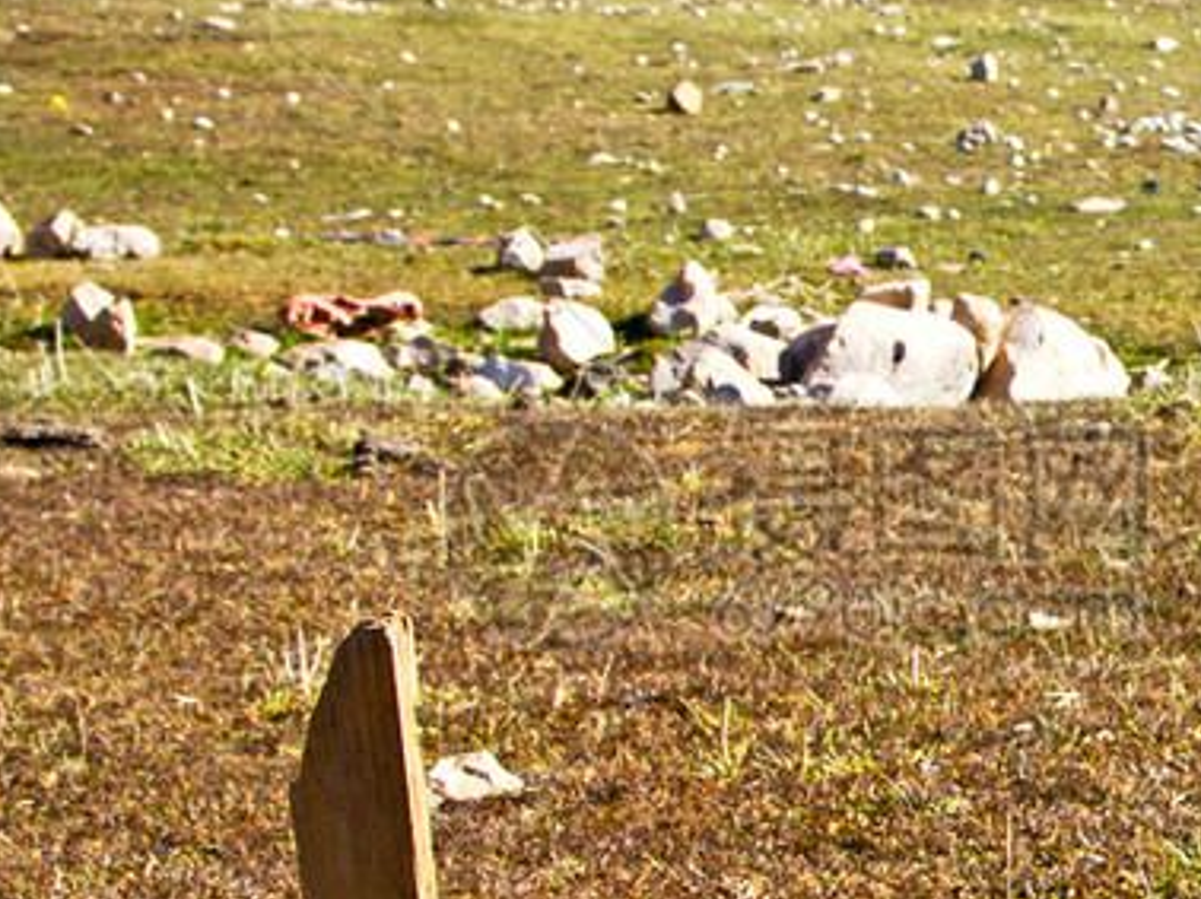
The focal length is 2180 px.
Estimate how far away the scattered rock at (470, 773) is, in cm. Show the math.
Endpoints: (428, 791), (522, 779)
True size: about 26.4 cm
Apparent size = sqrt((522 - 428)^2 + (791 - 779)^2) = 95 px
Depth = focal length * true size / apparent size = 2180 * 26.4 / 95 = 605.8 cm
